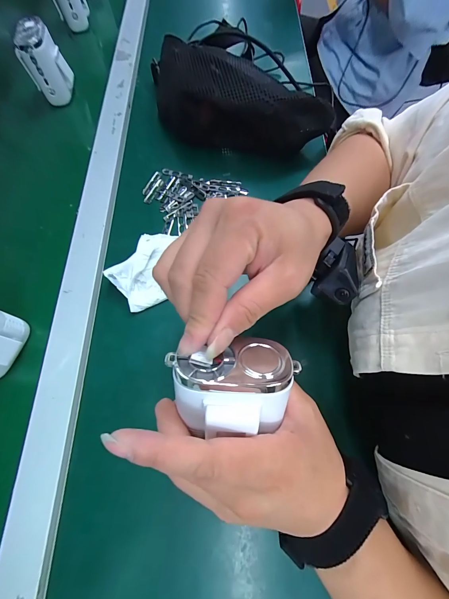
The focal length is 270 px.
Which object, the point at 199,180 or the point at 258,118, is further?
the point at 199,180

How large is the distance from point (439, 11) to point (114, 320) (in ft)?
2.501

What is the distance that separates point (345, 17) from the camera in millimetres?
639

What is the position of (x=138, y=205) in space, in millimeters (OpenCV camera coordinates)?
(-115, -127, 359)

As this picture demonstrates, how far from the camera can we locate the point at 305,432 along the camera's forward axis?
0.157 meters

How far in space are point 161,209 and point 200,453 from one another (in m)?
0.309

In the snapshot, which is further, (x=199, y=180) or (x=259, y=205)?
(x=199, y=180)

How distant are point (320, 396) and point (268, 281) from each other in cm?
15.4

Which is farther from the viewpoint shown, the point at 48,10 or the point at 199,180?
the point at 48,10

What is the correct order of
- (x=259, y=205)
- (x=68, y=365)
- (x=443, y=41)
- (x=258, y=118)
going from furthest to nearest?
1. (x=443, y=41)
2. (x=258, y=118)
3. (x=68, y=365)
4. (x=259, y=205)

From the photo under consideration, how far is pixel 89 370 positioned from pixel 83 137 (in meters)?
0.463

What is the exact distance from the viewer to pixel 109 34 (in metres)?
0.627

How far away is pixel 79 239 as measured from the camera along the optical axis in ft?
1.121

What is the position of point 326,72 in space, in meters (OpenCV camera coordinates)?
(0.245, -0.542, 0.640)

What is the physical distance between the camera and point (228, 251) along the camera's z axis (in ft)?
0.450

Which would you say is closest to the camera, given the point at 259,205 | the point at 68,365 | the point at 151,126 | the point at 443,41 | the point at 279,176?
the point at 259,205

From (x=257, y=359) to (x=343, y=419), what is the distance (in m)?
0.125

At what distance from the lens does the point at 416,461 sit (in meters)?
0.158

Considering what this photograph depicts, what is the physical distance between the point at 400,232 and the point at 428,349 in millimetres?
112

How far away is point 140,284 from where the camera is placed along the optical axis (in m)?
0.298

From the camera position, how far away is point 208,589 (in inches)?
8.51

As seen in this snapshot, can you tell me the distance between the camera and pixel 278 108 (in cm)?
31.5

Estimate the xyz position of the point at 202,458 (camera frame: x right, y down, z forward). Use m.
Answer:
(-0.010, 0.072, 0.121)
